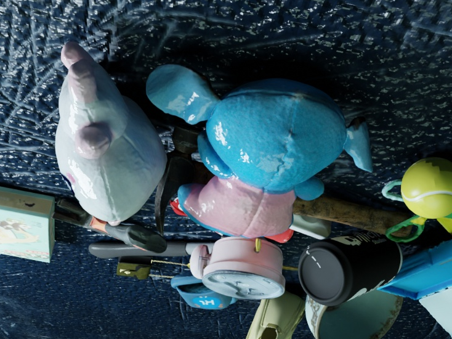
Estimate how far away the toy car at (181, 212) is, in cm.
77.1
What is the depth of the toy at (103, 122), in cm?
53.1
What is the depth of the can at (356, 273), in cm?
73.2
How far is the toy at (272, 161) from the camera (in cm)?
54.0
